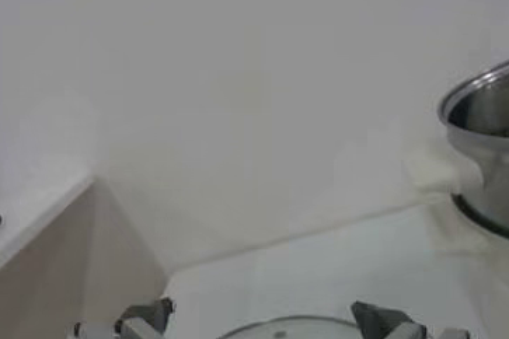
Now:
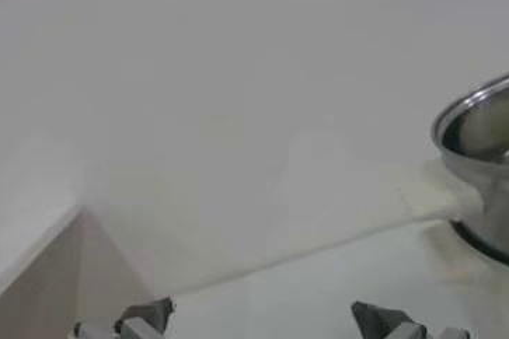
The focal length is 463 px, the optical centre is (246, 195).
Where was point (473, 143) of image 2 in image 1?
[480, 123]
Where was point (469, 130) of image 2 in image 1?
[476, 112]
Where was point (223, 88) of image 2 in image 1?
[238, 65]
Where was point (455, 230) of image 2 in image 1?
[455, 205]
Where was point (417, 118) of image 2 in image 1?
[428, 101]
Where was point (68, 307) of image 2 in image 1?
[79, 274]
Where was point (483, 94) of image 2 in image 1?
[491, 76]
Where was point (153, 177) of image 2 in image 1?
[166, 150]
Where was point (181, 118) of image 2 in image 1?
[195, 93]
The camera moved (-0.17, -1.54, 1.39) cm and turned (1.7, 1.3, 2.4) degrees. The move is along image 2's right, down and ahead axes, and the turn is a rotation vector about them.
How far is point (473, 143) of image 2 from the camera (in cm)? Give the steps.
In image 1: (480, 123)
Lens distortion: small
With the camera's turn undone = (480, 123) rotated by (-1.7, -1.3, -2.4) degrees = (463, 128)
Parallax in y = 128 - 143 = -15 px
Pixels from centre = 128 - 195 = -67 px
Depth = (focal length × move down - pixels from centre × move ahead) / parallax = (463 × (-1.54) - (-67) × 1.39) / (-15) = (-713.02 - (-93.13)) / (-15) = -619.89 / (-15) = 41.3 cm
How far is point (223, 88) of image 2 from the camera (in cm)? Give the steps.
In image 1: (238, 65)
Lens distortion: small
With the camera's turn undone = (238, 65) rotated by (-1.7, -1.3, -2.4) degrees = (222, 80)
Parallax in y = 80 - 88 = -8 px, too small to triangulate
Depth ≈ 65.6 cm
